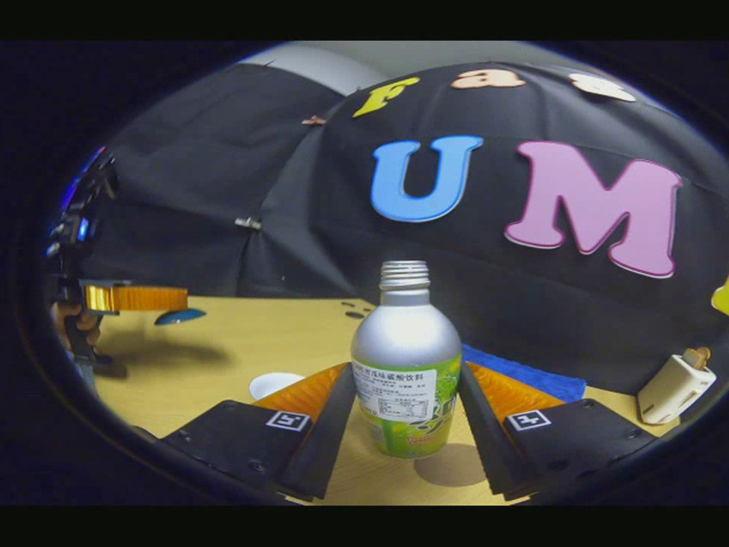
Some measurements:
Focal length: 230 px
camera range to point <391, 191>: 57.1cm
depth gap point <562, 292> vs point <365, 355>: 19.1cm
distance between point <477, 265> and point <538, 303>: 15.8cm
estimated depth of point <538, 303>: 34.3cm
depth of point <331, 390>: 10.7cm
